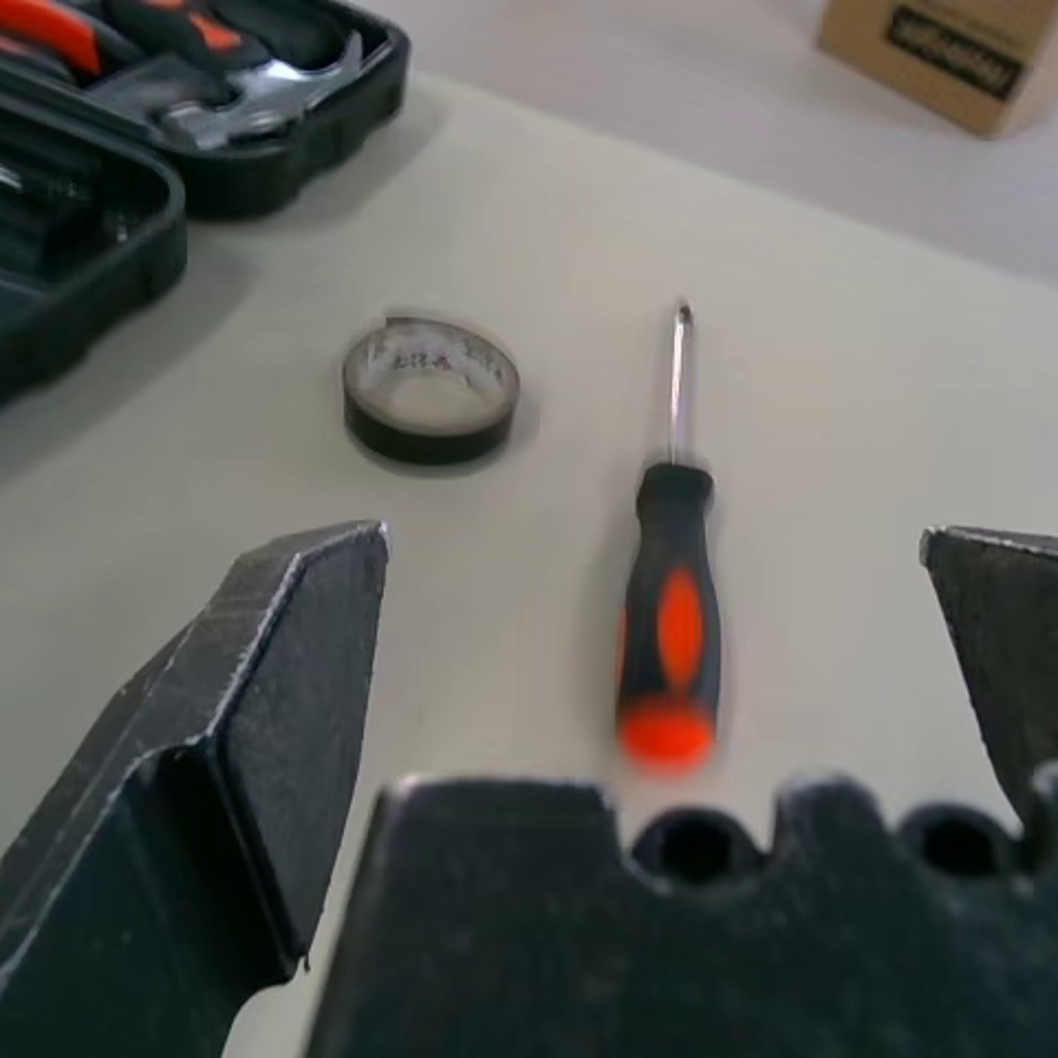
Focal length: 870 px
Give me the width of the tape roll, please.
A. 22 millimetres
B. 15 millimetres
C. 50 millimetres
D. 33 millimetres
C
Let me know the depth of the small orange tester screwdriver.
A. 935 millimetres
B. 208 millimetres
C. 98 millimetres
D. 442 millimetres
B
